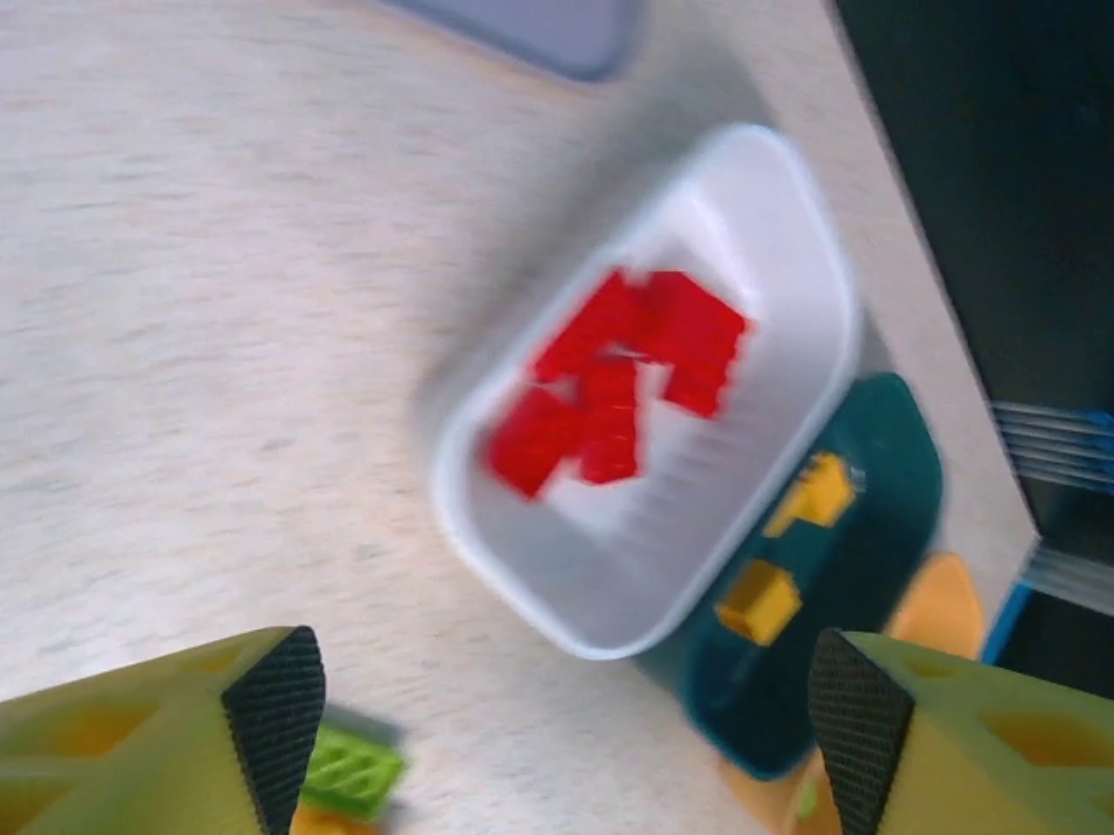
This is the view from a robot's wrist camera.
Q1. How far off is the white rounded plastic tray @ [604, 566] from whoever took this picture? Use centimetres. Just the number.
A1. 38.0

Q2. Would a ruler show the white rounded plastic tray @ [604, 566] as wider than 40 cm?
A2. No.

